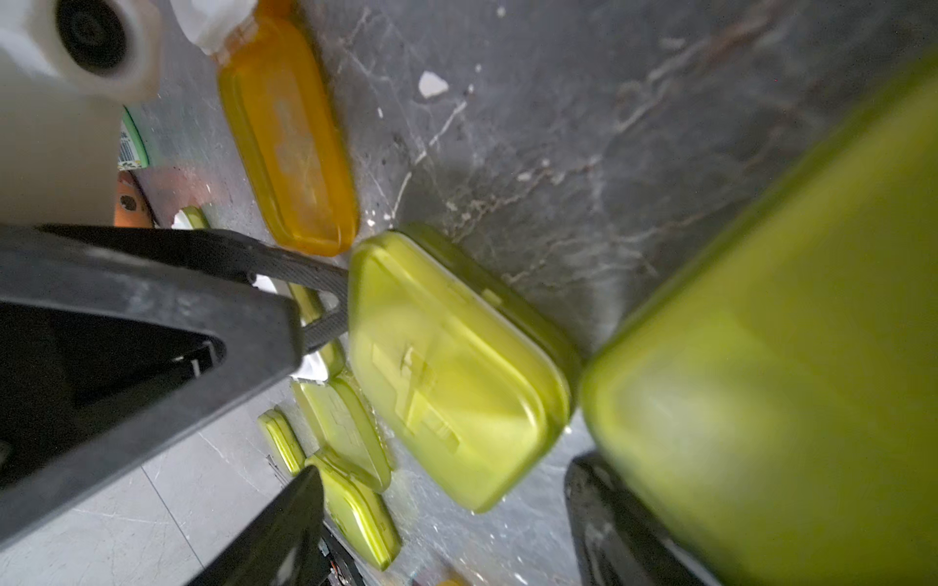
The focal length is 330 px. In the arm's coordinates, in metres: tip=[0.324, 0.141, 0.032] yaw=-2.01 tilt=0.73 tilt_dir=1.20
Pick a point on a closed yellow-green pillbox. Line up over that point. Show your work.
Closed yellow-green pillbox: pixel (457, 365)
Spot straight below the gripper: (462, 471)
Error right in the image ≈ -0.004 m
Error up in the image ≈ 0.036 m
Image right, in the arm's axes = (cos(yaw), sin(yaw)) = (cos(-2.01), sin(-2.01)) = (-0.425, -0.905)
Image up, in the arm's axes = (-sin(yaw), cos(yaw)) = (0.905, -0.425)
Move = error right * image right + error up * image up = -0.004 * (-0.425, -0.905) + 0.036 * (0.905, -0.425) = (0.034, -0.012) m
New position = tip + move = (0.324, 0.141) + (0.034, -0.012) = (0.358, 0.129) m
Distance to move = sqrt(0.034^2 + (-0.012)^2) = 0.036 m
Already lined up (within 0.02 m)? 0.036 >= 0.02, so no
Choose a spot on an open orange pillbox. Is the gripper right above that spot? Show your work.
Open orange pillbox: pixel (289, 141)
Spot straight below the gripper: (462, 471)
Error right in the image ≈ -0.105 m
Error up in the image ≈ 0.076 m
Image right, in the arm's axes = (cos(yaw), sin(yaw)) = (cos(-2.01), sin(-2.01)) = (-0.425, -0.905)
Image up, in the arm's axes = (-sin(yaw), cos(yaw)) = (0.905, -0.425)
Move = error right * image right + error up * image up = -0.105 * (-0.425, -0.905) + 0.076 * (0.905, -0.425) = (0.113, 0.063) m
New position = tip + move = (0.324, 0.141) + (0.113, 0.063) = (0.437, 0.204) m
Distance to move = sqrt(0.113^2 + 0.063^2) = 0.129 m
Lined up (within 0.02 m)? 0.129 >= 0.02, so no
